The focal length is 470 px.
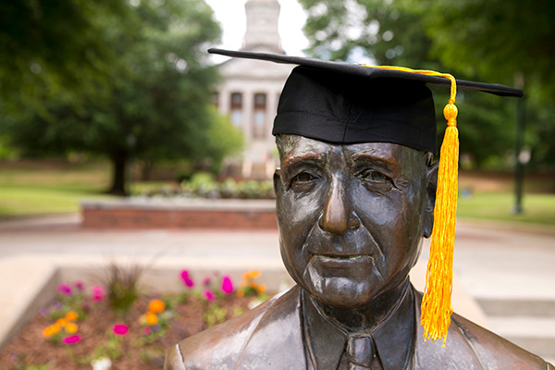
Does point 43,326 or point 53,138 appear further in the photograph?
point 53,138

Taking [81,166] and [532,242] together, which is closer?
[532,242]

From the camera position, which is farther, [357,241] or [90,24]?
[90,24]

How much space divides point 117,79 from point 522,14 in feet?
32.3

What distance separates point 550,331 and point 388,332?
3.58 meters

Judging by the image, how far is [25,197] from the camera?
20.1 metres

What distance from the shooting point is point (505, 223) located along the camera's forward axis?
45.8 feet

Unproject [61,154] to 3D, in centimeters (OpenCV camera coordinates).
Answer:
(-1106, -159, 2394)

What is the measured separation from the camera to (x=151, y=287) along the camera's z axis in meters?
4.34

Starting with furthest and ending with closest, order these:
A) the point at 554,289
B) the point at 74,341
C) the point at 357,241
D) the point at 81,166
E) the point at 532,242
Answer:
1. the point at 81,166
2. the point at 532,242
3. the point at 554,289
4. the point at 74,341
5. the point at 357,241

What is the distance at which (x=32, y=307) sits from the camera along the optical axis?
386cm

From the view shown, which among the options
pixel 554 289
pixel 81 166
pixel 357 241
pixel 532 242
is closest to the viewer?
pixel 357 241

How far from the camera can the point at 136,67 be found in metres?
21.5

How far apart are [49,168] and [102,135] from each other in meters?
17.7

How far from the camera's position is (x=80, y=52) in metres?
10.8

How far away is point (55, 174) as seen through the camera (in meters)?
34.0

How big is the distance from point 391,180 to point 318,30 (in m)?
25.6

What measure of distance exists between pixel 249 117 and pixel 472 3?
17898mm

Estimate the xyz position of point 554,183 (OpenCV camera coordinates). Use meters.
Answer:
(19.83, -0.10, 33.47)

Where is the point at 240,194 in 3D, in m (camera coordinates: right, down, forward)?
(-0.99, 0.26, 12.40)

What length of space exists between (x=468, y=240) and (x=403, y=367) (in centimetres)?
941

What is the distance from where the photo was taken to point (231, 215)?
10.7 meters

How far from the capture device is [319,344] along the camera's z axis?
138 cm
